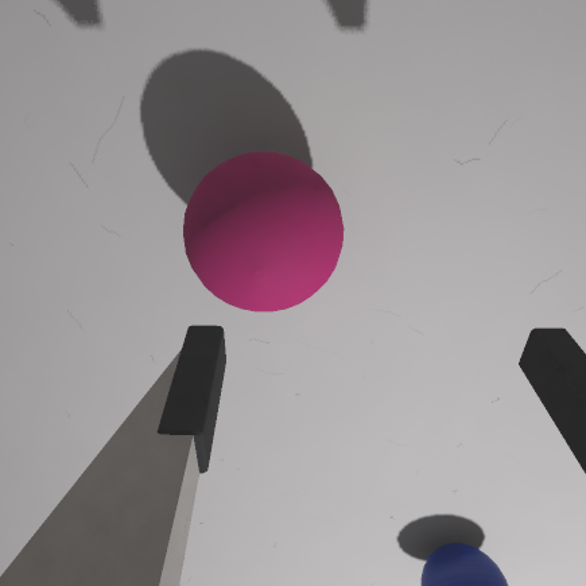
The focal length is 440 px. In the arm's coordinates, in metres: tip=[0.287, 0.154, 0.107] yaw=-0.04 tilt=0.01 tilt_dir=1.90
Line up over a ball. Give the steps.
Ball: at (263, 232)
Where the gripper would land: (339, 199)
Gap right in the picture: about -0.028 m
Gap up in the picture: about 0.012 m, after correcting for the viewing angle (in raw pixels, the point is below the landing spot)
Picture right, in the arm's axes = (cos(yaw), sin(yaw)) = (cos(-0.04), sin(-0.04)) = (0.999, -0.040)
Picture up, in the arm's axes = (-sin(yaw), cos(yaw)) = (0.040, 0.999)
Move = gap right * picture right + gap up * picture up = -0.028 * (0.999, -0.040) + 0.012 * (0.040, 0.999) = (-0.027, 0.013) m
Target = tip + move = (0.287, 0.154) + (-0.027, 0.013) = (0.260, 0.167) m
Length of the move = sqrt((-0.027)^2 + 0.013^2) = 0.030 m
Lined up to begin with (within 0.02 m)? 0.030 >= 0.02, so no
